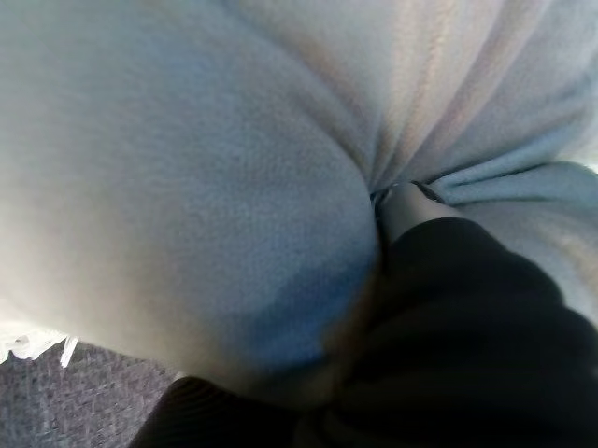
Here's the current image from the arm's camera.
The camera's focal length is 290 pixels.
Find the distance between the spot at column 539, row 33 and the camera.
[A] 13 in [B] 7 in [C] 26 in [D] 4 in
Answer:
[D]
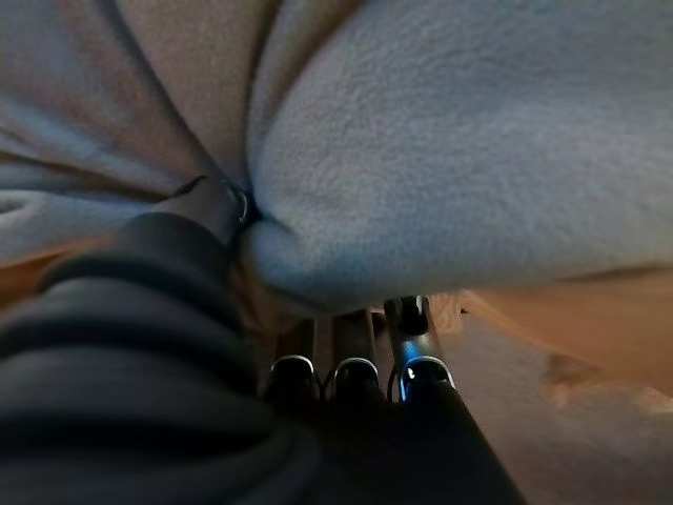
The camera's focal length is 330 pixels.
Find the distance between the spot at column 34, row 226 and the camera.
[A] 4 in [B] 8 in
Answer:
[A]
